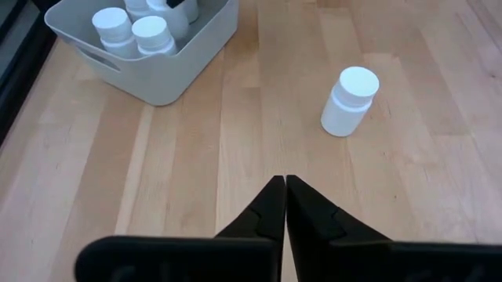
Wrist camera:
If you use the bottle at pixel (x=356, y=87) as a reference, is the white cap at pixel (x=112, y=23) on the left or the right in the photo?
(A) right
(B) left
(B)
Would the gripper, opening to 1 centimeter, be wide enough for the bottle?
(A) Yes
(B) No
(B)
On screen, relative to the white cap at pixel (x=112, y=23), is the bottle up or down?
(A) down
(B) up
(A)
